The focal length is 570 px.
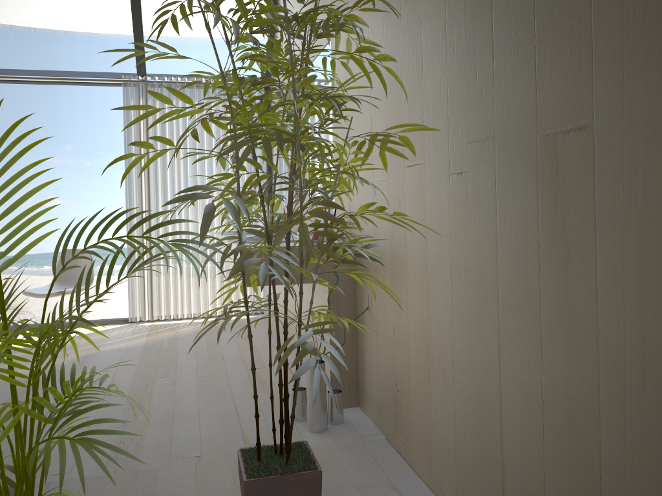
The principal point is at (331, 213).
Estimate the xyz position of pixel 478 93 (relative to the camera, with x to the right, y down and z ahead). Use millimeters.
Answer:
(395, -322, 1530)

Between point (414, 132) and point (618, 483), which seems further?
point (414, 132)

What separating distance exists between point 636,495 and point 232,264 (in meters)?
2.38

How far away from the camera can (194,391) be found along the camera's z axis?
3.01m

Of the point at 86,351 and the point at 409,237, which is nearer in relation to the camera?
the point at 409,237

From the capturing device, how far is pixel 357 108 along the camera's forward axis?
2.60 meters

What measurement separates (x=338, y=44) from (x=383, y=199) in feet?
2.64

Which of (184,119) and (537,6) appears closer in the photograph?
(537,6)

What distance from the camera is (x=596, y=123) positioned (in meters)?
1.10

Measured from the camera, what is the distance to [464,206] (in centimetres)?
163

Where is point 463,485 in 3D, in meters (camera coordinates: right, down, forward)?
(0.39, 0.80, 1.68)

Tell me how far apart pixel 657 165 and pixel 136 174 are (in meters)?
4.49

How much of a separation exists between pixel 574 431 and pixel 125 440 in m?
1.88

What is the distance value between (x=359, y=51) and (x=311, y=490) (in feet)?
3.60

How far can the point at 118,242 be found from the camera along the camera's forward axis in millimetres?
14589

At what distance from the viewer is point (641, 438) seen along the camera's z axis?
1.01 meters

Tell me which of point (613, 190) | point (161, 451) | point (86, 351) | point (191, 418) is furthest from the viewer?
point (86, 351)

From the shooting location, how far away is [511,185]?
1387 mm

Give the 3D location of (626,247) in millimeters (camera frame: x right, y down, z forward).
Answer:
(531, 60, 1030)

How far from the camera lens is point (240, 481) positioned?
155cm

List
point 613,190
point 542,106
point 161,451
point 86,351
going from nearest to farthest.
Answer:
point 613,190 → point 542,106 → point 161,451 → point 86,351

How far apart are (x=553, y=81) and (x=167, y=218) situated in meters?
4.10

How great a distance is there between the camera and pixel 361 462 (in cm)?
211
